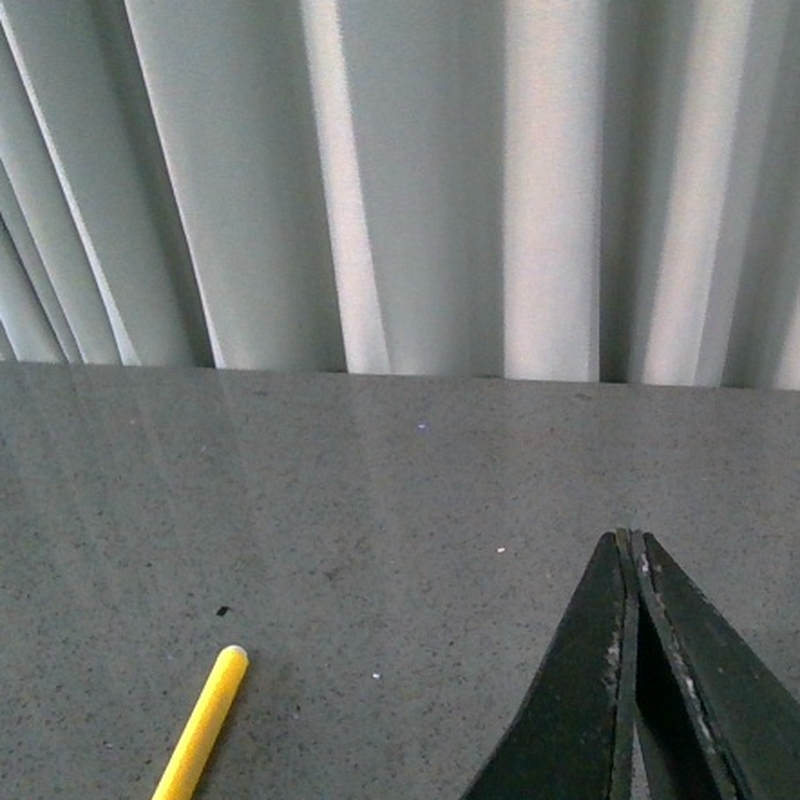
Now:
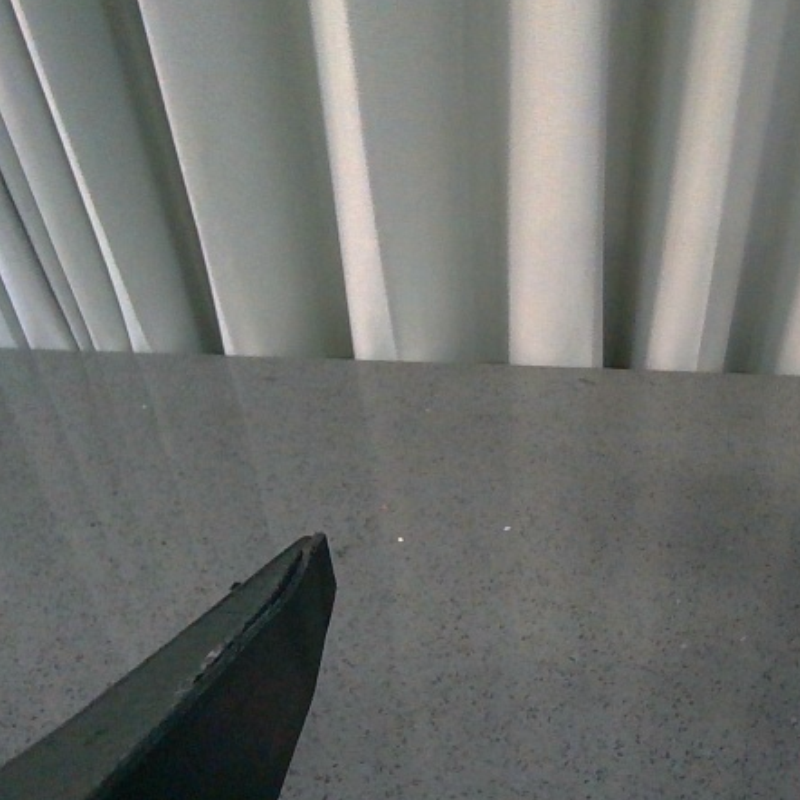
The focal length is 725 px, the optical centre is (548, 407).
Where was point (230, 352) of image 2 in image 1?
[221, 365]
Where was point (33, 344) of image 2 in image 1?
[20, 357]
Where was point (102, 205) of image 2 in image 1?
[89, 215]
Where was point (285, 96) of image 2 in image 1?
[276, 106]
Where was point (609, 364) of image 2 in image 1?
[605, 378]
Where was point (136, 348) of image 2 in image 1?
[125, 361]
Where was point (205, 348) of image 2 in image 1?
[196, 361]
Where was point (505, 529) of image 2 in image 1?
[499, 550]
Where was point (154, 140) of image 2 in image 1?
[143, 149]
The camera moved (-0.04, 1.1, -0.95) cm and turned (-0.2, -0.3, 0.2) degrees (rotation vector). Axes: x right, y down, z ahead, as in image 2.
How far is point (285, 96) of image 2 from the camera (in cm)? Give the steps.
Match in image 1: (276, 106)
Lens distortion: small
Without the rotation = (276, 106) rotated by (0.2, 0.3, -0.2) degrees = (279, 105)
Shift in y = 105 - 96 = 9 px, too small to triangulate
Estimated depth ≈ 58.3 cm
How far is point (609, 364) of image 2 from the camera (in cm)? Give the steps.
Match in image 1: (605, 378)
Lens distortion: small
Without the rotation = (605, 378) rotated by (0.2, 0.3, -0.2) degrees = (609, 375)
Shift in y = 375 - 364 = 11 px
Pixels from centre = 375 - 407 = -32 px
Depth = (focal length × move down - pixels from centre × move ahead) / shift = (725 × 1.1 - (-32) × (-0.95)) / 11 = (797.5 - 30.4) / 11 = 767.1 / 11 = 69.7 cm
